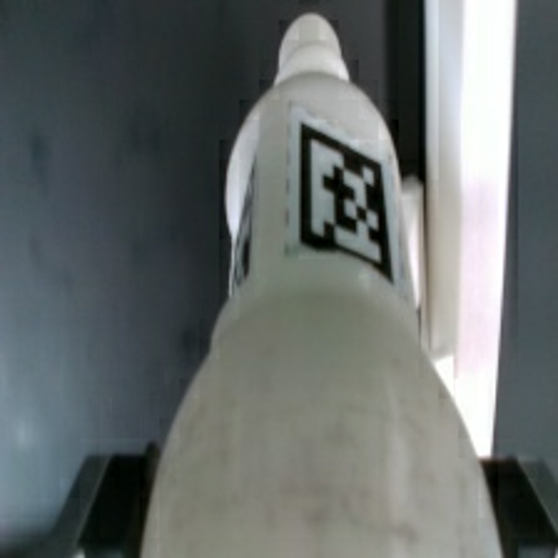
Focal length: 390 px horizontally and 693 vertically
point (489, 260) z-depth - 0.168m
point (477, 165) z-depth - 0.157m
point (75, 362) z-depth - 0.187m
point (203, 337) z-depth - 0.193m
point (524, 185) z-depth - 0.196m
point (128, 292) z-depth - 0.183m
